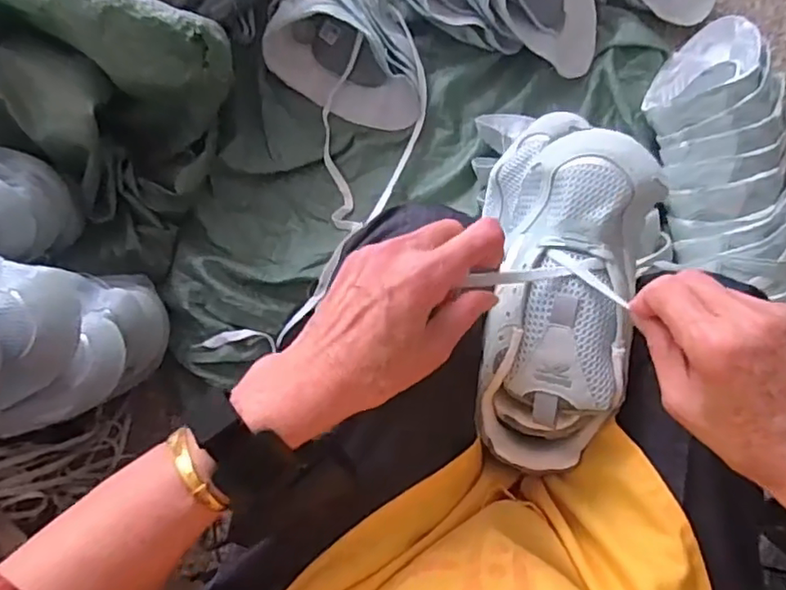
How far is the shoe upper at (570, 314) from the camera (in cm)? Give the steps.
Edges: (567, 113), (561, 472)
Physical span: about 25.2 cm
Span in pixels = sqrt((567 - 561)^2 + (472 - 113)^2) = 359 px
Focal length: about 590 px
Depth = focal length * physical span / span in pixels = 590 * 25.2 / 359 = 41.4 cm
